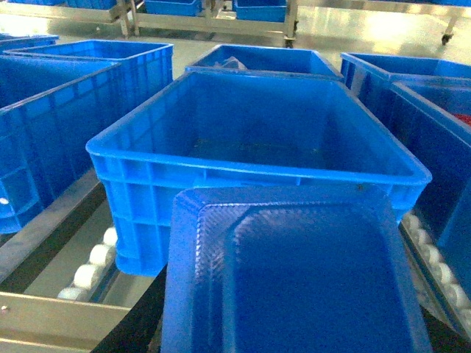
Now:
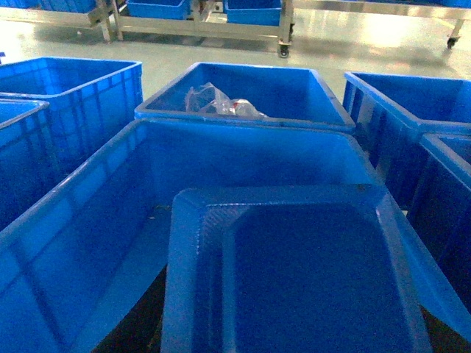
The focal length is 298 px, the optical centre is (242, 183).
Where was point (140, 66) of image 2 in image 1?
[171, 47]
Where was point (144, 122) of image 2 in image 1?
[194, 73]
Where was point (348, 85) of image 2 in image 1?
[343, 63]
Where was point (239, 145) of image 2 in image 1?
[261, 91]
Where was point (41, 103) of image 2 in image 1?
[114, 63]
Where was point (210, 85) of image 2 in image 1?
[234, 59]
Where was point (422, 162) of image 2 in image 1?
[392, 101]
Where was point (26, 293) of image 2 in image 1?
[150, 143]
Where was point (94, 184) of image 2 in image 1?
[173, 99]
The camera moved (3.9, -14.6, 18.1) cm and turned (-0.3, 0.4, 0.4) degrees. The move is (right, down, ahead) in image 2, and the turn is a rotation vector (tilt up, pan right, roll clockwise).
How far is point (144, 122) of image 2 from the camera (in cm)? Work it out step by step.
Same point in image 1: (194, 73)
Lens distortion: small
Corrected for the turn = (194, 73) rotated by (0.3, -0.4, -0.4) degrees = (191, 71)
Disparity in y = 71 - 122 = -51 px
Pixels from centre = 71 - 183 = -112 px
Depth = (focal length * move down - pixels from centre * move ahead) / disparity = (298 * (-14.6) - (-112) * 18.1) / (-51) = (-4350.8 - (-2027.2)) / (-51) = -2323.6 / (-51) = 45.6 cm
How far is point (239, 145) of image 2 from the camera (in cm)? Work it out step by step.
Same point in image 1: (261, 91)
Lens distortion: small
Corrected for the turn = (261, 91) rotated by (0.3, -0.4, -0.4) degrees = (258, 89)
Disparity in y = 89 - 145 = -56 px
Pixels from centre = 89 - 183 = -94 px
Depth = (focal length * move down - pixels from centre * move ahead) / disparity = (298 * (-14.6) - (-94) * 18.1) / (-56) = (-4350.8 - (-1701.4)) / (-56) = -2649.4 / (-56) = 47.3 cm
